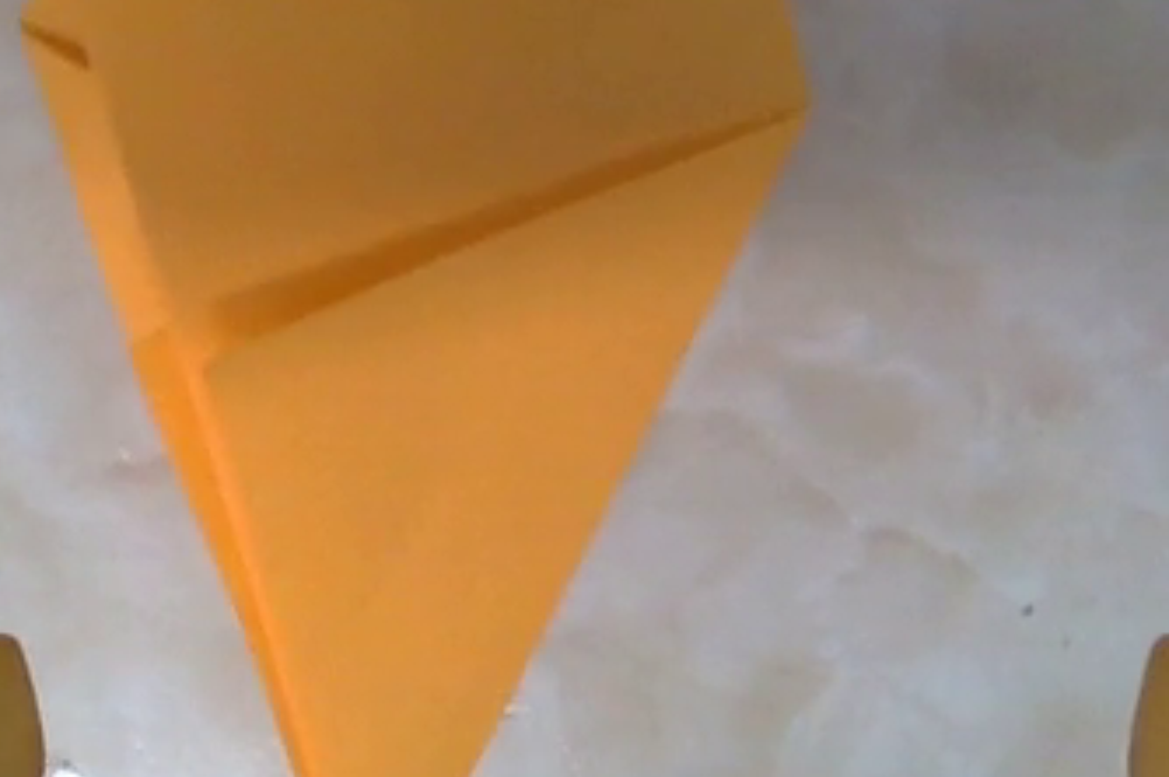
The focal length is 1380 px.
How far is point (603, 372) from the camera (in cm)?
19.3
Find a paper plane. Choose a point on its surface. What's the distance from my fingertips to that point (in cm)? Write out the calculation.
Where the fingertips would meet: at (591, 706), depth ≈ 9.3 cm
Paper plane: at (390, 33), depth ≈ 17.2 cm
Ahead = object depth − fingertip depth = 17.2 − 9.3 = 7.9 cm
Right of the fingertips ≈ -2.4 cm
Down from the fingertips ≈ -5.4 cm
Total distance = √(ahead² + right² + down²) = √(7.9² + (-2.4)² + (-5.4)²) = 9.9 cm
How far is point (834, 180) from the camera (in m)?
0.205
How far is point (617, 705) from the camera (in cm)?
20.0
